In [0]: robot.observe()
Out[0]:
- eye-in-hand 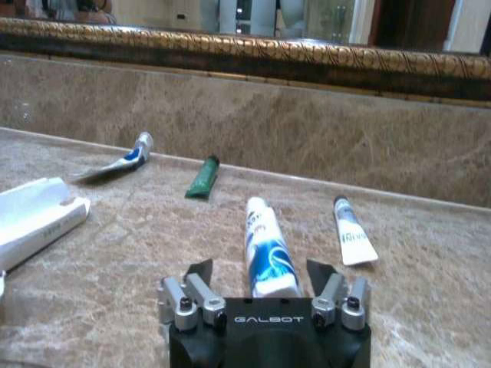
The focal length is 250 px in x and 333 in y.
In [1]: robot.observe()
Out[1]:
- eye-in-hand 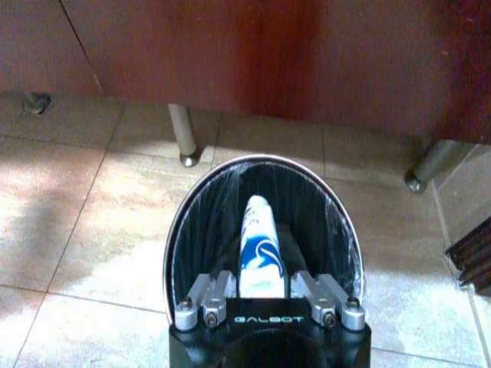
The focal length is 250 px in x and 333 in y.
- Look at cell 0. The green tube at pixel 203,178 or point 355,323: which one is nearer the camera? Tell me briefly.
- Point 355,323, by the look of it.
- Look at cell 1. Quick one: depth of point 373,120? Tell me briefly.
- Approximately 18.1 in.
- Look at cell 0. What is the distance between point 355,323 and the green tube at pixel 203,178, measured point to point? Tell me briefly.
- Approximately 11.4 in.
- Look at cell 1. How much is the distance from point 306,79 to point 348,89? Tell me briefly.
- Best guess: 2.9 in.
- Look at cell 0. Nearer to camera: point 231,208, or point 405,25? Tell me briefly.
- Point 231,208, I think.
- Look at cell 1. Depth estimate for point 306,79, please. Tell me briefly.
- 16.8 in, roughly.
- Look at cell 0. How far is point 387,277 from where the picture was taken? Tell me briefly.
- Approximately 10.0 in.
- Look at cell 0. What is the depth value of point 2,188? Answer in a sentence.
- I'd estimate 13.3 in.
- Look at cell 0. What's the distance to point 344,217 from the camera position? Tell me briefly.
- Somewhere near 12.1 in.
